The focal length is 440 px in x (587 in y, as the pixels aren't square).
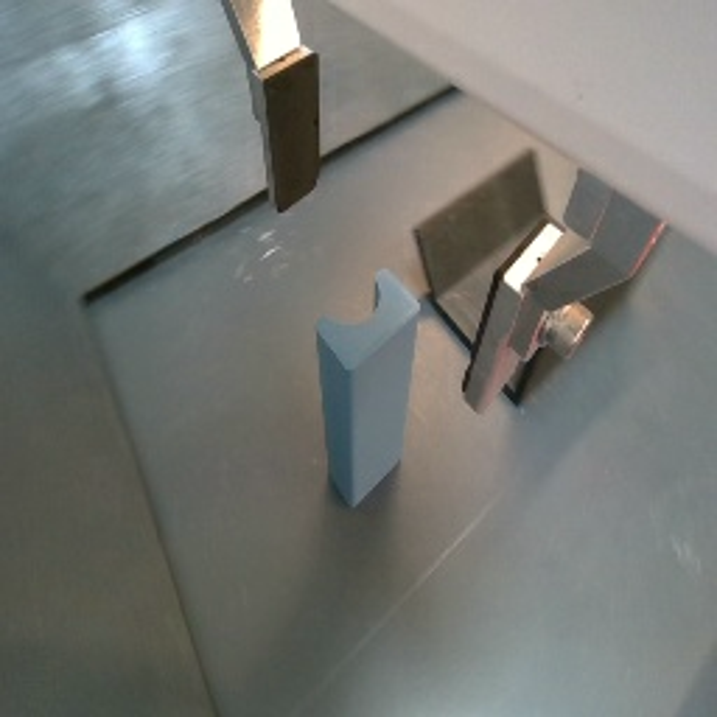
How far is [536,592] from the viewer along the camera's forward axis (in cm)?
22.6

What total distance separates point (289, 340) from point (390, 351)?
0.439 feet

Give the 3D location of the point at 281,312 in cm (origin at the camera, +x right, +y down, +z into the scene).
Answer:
(-4.9, -2.6, 31.2)

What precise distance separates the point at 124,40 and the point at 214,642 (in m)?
0.310

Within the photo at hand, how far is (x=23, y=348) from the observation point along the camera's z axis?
0.246m

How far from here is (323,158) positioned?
0.380 meters

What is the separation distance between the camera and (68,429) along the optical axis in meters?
0.234

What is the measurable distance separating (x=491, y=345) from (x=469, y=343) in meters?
0.184

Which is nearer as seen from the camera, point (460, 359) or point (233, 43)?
point (460, 359)

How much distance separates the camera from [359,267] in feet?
1.088

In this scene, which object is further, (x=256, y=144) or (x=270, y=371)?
(x=256, y=144)

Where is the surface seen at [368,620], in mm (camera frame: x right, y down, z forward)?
(9, 98, 221)

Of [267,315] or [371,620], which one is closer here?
[371,620]

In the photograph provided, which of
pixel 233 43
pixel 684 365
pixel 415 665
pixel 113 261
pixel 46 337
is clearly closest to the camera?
pixel 415 665

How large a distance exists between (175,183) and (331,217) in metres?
0.121

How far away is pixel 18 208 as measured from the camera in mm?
292

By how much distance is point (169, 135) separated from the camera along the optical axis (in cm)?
32.7

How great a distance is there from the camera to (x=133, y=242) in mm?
320

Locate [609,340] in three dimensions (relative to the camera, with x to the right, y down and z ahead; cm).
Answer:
(17.7, -1.1, 29.8)

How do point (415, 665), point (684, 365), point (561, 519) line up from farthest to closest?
point (684, 365)
point (561, 519)
point (415, 665)

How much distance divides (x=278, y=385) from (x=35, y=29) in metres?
0.245

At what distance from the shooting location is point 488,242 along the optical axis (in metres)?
0.322

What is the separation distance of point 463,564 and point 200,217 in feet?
0.863
